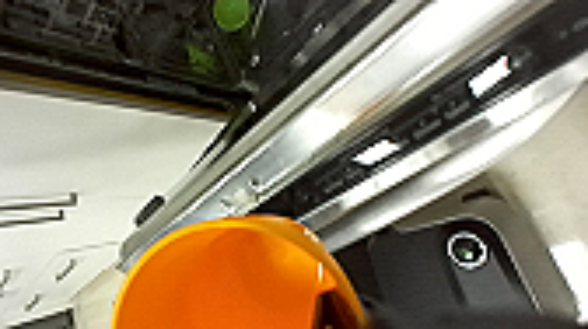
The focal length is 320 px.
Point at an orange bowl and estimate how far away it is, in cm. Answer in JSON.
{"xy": [232, 285], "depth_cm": 16.3}
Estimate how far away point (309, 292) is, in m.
0.161
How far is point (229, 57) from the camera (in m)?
0.984
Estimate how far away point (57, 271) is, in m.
1.313
